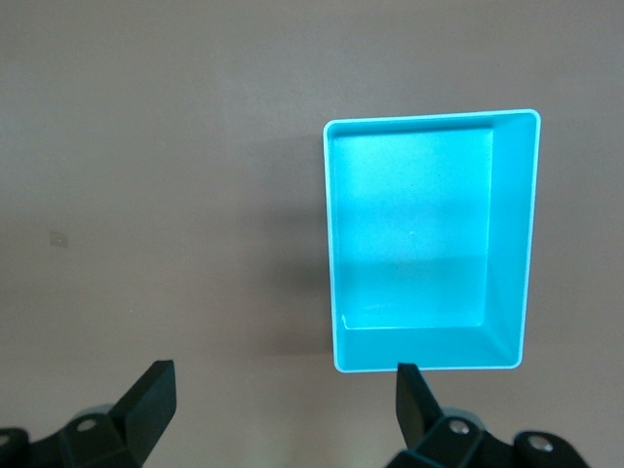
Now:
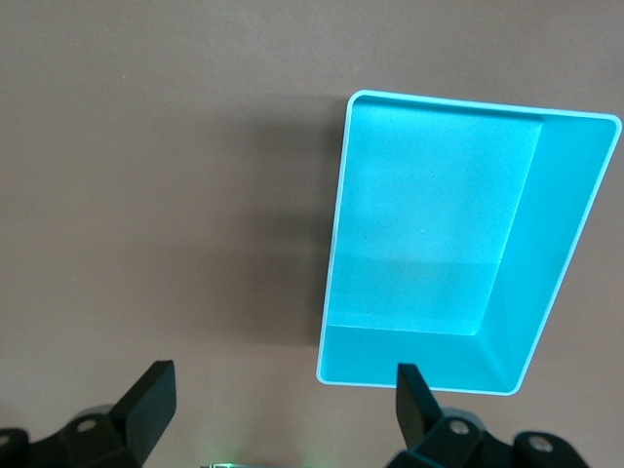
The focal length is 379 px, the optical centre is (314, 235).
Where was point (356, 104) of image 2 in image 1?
[336, 137]
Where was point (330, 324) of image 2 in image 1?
[346, 327]
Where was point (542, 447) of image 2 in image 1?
on the gripper
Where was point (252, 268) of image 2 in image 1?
[273, 284]
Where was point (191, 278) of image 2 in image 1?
[224, 299]
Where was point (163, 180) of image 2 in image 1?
[195, 219]
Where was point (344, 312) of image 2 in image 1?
[357, 316]
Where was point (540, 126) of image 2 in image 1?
[492, 131]
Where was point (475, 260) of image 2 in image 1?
[464, 254]
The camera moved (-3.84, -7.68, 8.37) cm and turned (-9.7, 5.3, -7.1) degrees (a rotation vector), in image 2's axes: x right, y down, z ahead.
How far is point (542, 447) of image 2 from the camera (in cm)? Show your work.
Match in image 1: it moves with the camera, so can't triangulate
Depth by eye ≈ 9.4 cm
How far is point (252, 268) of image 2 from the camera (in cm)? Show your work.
Match in image 1: (273, 284)
Lens distortion: small
Corrected for the turn = (273, 284) rotated by (9.7, -5.3, 7.1) degrees = (236, 212)
Parallax in y = 212 − 268 = -56 px
Pixels from centre = 212 − 235 = -23 px
Depth = (focal length × move down − pixels from centre × move ahead) ÷ parallax = (379 × (-7.68) − (-23) × 8.37) ÷ (-56) = (-2910.72 − (-192.51)) ÷ (-56) = -2718.21 ÷ (-56) = 48.5 cm
